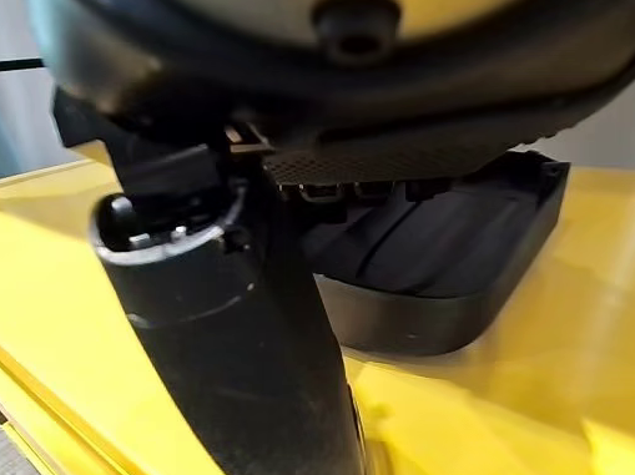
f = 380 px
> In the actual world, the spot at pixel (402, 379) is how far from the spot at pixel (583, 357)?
Approx. 8.4 cm
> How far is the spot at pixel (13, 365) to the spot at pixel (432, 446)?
Approx. 21.9 cm
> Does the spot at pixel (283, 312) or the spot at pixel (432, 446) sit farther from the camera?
The spot at pixel (432, 446)
